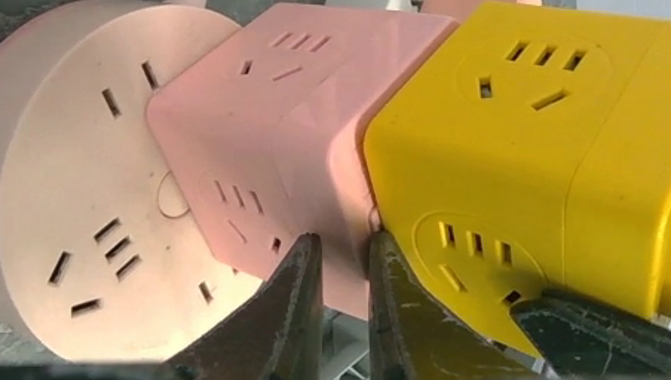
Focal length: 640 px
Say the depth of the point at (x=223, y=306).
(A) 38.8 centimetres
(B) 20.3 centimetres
B
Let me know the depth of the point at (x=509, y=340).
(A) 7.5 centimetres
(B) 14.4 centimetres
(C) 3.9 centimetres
B
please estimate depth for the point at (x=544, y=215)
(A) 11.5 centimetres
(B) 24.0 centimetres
A
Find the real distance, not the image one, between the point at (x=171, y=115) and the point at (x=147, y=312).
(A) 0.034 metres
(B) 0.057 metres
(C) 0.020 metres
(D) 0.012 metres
B
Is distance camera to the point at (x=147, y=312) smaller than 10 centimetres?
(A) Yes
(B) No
B
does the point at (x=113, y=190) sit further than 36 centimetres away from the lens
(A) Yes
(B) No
B
